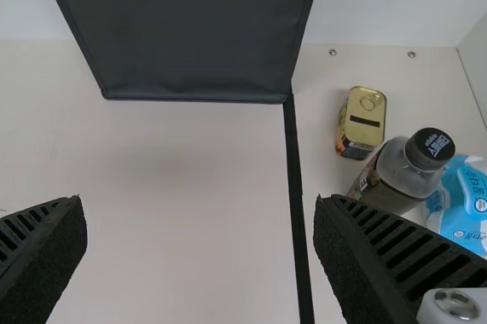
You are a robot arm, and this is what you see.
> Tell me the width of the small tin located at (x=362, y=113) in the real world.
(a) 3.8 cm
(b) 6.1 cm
(b)
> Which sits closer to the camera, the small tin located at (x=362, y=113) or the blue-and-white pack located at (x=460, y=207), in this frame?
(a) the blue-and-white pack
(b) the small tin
(a)
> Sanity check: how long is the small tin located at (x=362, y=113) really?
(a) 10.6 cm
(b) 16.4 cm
(a)
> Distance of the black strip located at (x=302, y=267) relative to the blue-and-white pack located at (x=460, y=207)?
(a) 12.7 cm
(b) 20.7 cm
(b)
